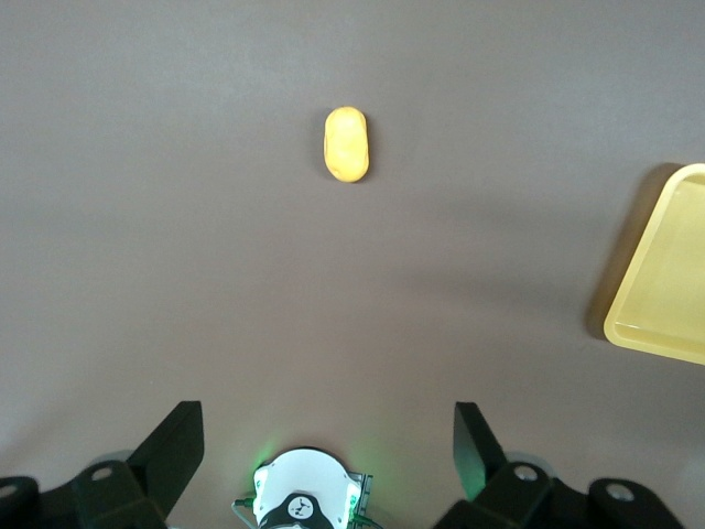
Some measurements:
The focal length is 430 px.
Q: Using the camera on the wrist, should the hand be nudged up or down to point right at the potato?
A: up
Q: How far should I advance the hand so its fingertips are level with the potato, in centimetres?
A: 36.4
